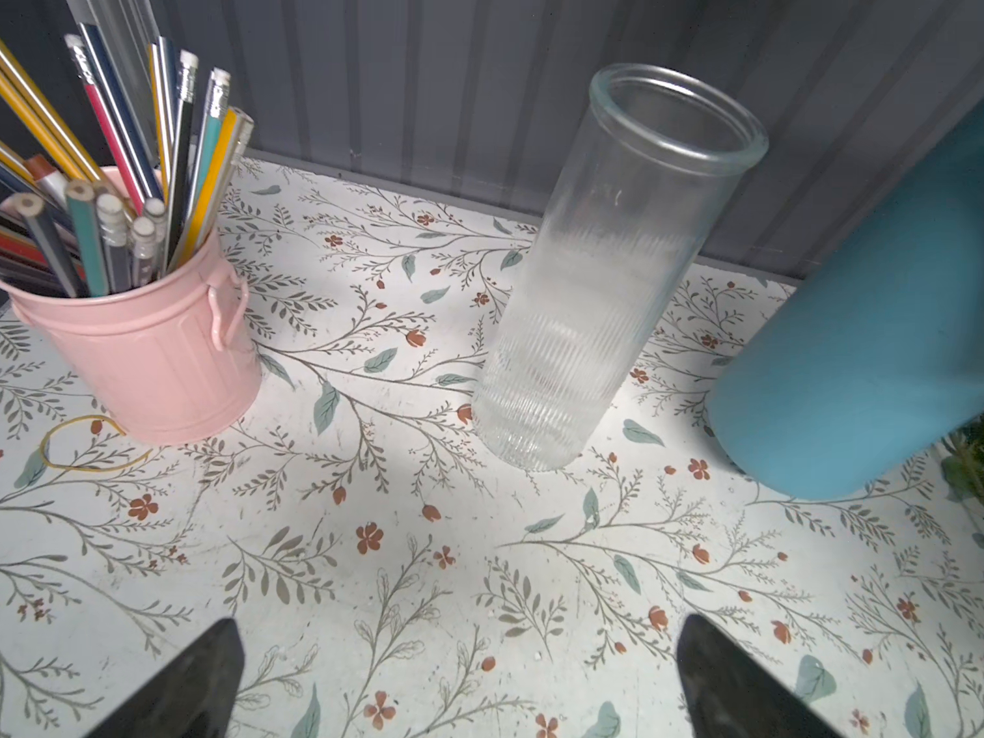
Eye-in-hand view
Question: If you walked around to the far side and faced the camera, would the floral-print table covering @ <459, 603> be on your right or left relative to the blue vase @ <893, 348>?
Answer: Right

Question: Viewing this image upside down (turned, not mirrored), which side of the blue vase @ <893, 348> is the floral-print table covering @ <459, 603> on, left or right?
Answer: Right

